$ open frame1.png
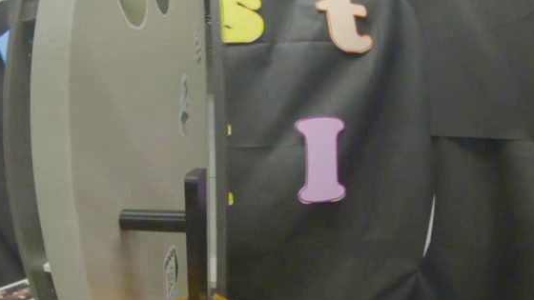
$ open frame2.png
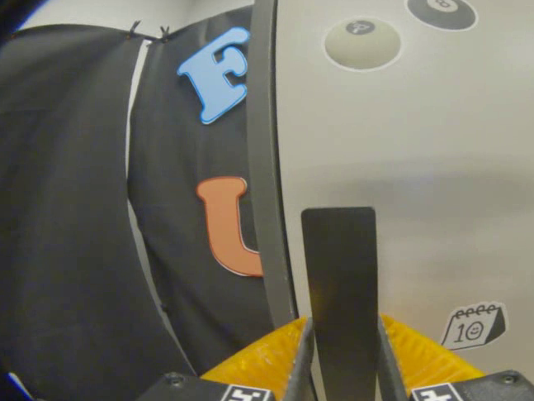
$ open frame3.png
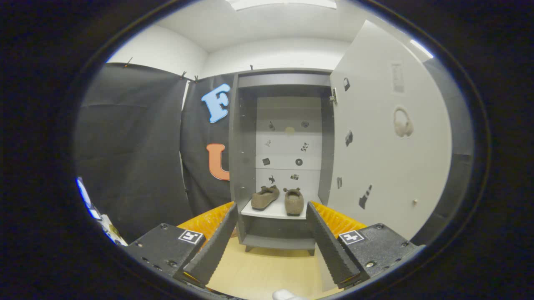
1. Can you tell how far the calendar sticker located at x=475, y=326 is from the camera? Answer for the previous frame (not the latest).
111 mm
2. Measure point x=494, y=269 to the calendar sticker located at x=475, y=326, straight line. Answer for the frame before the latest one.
47 mm
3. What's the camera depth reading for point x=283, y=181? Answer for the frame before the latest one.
148 mm
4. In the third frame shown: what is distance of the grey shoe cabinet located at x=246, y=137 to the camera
589 mm
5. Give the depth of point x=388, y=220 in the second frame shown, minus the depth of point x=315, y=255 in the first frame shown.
-912 mm
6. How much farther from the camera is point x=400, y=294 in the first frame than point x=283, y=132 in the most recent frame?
361 mm
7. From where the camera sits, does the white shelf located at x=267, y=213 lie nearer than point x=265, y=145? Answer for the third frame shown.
yes
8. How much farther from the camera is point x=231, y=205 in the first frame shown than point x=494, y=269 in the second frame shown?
890 mm
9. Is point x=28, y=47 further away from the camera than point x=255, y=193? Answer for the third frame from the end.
no
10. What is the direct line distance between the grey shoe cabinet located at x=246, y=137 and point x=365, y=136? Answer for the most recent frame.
472 mm
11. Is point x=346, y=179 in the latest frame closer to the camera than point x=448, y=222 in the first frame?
yes
